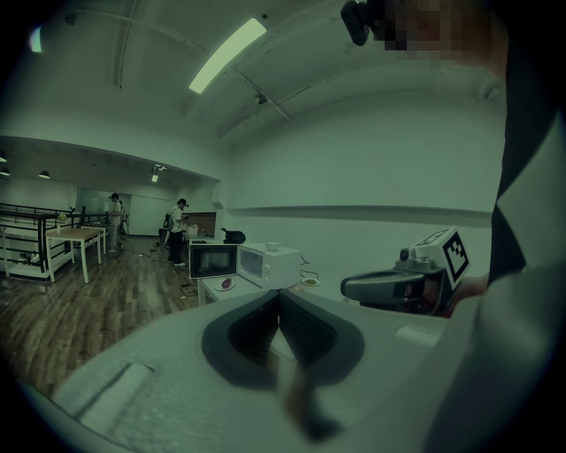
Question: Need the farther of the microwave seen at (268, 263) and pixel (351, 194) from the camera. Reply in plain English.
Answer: That's pixel (351, 194).

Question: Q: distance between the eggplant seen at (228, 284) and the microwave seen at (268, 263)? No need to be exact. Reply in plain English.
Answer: It's about 32 centimeters.

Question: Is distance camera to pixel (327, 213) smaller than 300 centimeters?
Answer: yes

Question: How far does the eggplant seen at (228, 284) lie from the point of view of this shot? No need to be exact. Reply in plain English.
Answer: Its depth is about 79 centimeters.

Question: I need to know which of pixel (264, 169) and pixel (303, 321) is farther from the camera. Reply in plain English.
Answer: Probably pixel (264, 169).

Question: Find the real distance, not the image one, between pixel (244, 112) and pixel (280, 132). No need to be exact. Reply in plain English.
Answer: My estimate is 86 centimeters.

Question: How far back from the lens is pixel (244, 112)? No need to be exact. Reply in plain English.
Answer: Maybe 208 centimeters.

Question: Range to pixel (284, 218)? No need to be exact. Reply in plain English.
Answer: Roughly 211 centimeters.

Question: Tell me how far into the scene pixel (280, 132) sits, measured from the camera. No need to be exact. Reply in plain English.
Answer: About 212 centimeters.

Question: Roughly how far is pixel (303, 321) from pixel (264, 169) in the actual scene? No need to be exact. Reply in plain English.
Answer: About 247 centimeters, straight-line.

